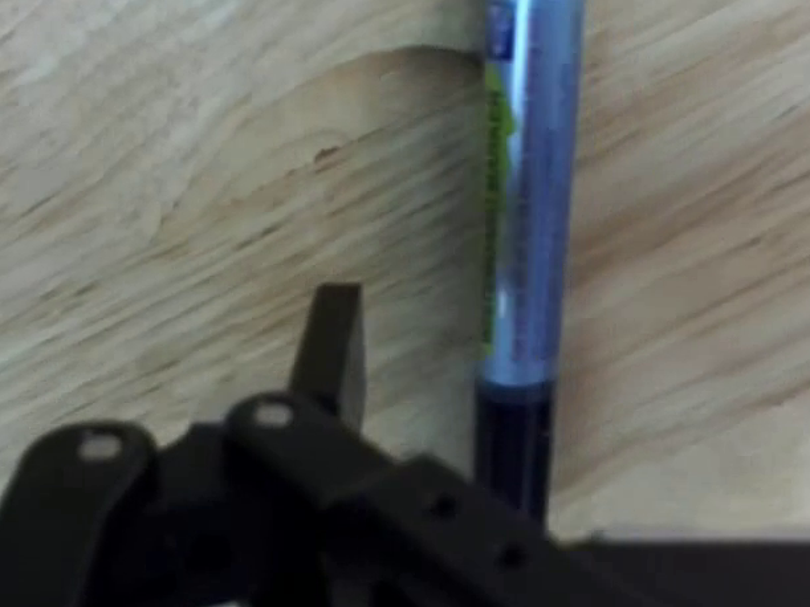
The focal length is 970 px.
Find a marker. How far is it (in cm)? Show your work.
Location: (533, 33)
Endpoints: (486, 223), (567, 227)
Span in the image = √((567 - 486)² + (227 - 223)²) = 81 px
Physical span ≈ 1.6 cm
Depth = focal length × physical span / span in the image = 970 × 1.6 / 81 = 19.2 cm
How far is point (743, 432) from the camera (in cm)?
23.1
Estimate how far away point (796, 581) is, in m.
0.091
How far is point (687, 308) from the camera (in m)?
0.219
